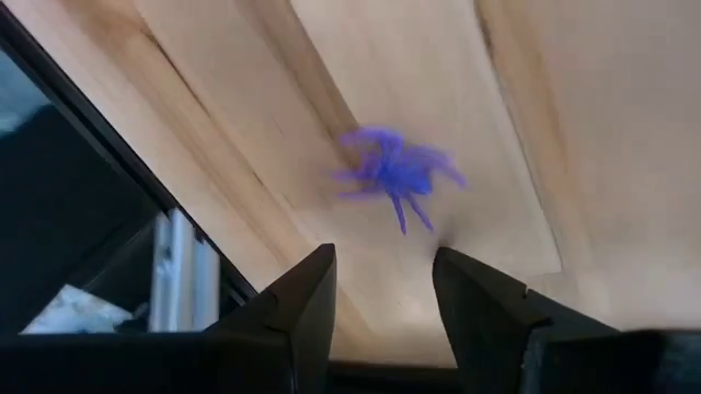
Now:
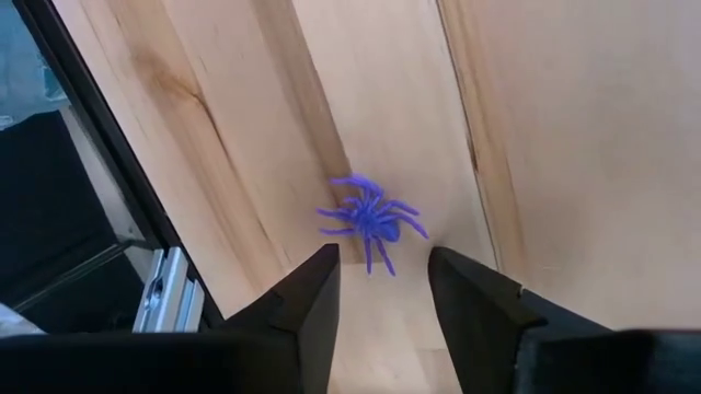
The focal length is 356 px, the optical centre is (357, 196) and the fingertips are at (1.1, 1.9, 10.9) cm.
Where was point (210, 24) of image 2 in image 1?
out of view
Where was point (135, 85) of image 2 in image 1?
[76, 33]
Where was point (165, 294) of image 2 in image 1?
[176, 260]
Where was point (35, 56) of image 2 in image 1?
out of view
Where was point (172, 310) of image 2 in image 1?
[187, 275]
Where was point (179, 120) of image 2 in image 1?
[128, 60]
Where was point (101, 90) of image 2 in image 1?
[48, 52]
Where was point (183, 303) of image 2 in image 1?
[197, 266]
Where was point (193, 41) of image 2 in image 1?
out of view
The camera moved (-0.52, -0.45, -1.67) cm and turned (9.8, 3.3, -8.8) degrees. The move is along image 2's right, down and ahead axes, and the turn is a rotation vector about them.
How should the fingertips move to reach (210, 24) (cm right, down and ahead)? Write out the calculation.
Same point in image 1: out of view, so can't triangulate
Estimated depth ≈ 10.7 cm
Right of the camera = (x - centre x) * depth / focal length = (210 - 357) * 10.7 / 356 = -4.4 cm
Down from the camera = (y - centre y) * depth / focal length = (24 - 196) * 10.7 / 356 = -5.2 cm
Offset = (right, down, depth) - fingertips = (-4.4, -5.2, 10.7) - (1.1, 1.9, 10.9) = (-5.5, -7.1, -0.2) cm
Between the fingers? no
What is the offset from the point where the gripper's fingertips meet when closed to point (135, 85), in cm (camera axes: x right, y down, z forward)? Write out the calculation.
Same point in image 1: (76, 33)
Lens distortion: small
Corrected for the turn = (76, 33) rotated by (-9.8, -3.3, 8.8) degrees = (87, 56)
Shift in x = 87 - 135 = -48 px
Pixels from centre = 87 - 357 = -270 px
Depth = (focal length * move right - pixels from centre * move ahead) / shift = (356 * (-0.52) - (-270) * (-1.67)) / (-48) = (-185.12 - 450.9) / (-48) = -636.02 / (-48) = 13.3 cm
Right of the camera = (x - centre x) * depth / focal length = (135 - 357) * 13.3 / 356 = -8.3 cm
Down from the camera = (y - centre y) * depth / focal length = (85 - 196) * 13.3 / 356 = -4.1 cm
Offset = (right, down, depth) - fingertips = (-8.3, -4.1, 13.3) - (1.1, 1.9, 10.9) = (-9.4, -6.0, 2.4) cm
Between the fingers? no
